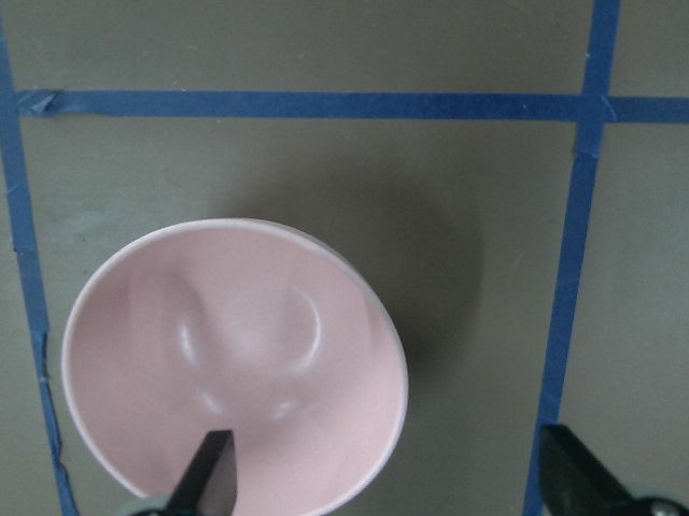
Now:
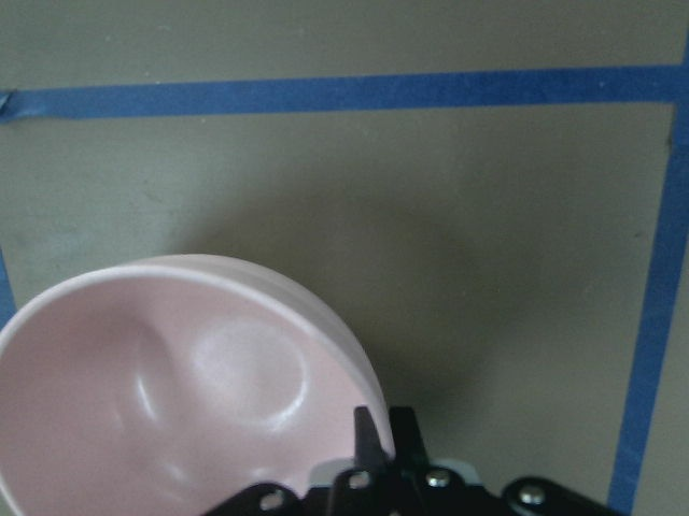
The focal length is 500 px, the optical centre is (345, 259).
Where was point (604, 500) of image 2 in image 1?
[532, 439]
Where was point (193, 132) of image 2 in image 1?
[210, 131]
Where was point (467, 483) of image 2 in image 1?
on the gripper
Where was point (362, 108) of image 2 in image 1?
[346, 116]
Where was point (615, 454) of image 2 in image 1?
[539, 398]
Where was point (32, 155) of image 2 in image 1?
[71, 144]
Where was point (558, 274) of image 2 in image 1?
[493, 251]
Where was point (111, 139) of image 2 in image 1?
[140, 133]
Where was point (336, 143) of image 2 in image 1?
[325, 143]
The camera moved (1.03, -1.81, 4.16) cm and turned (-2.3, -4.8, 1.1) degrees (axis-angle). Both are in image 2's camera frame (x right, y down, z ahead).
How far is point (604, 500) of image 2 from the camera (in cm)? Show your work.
Match in image 1: (532, 439)
Lens distortion: small
With the camera's turn undone = (532, 439) rotated by (2.3, 4.8, -1.1) degrees = (582, 419)
Shift in y = 419 − 500 = -81 px
Pixels from centre = 419 − 259 = 160 px
Depth = (focal length × move down − pixels from centre × move ahead) / shift = (500 × (-1.81) − 160 × 4.16) / (-81) = (-905 − 665.6) / (-81) = -1570.6 / (-81) = 19.4 cm
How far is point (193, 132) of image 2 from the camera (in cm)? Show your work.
Match in image 1: (210, 131)
Lens distortion: small
With the camera's turn undone = (210, 131) rotated by (2.3, 4.8, -1.1) degrees = (250, 114)
Shift in x = 250 − 193 = 57 px
Pixels from centre = 250 − 345 = -95 px
Depth = (focal length × move right − pixels from centre × move ahead) / shift = (500 × 1.03 − (-95) × 4.16) / 57 = (515 − (-395.2)) / 57 = 910.2 / 57 = 16.0 cm
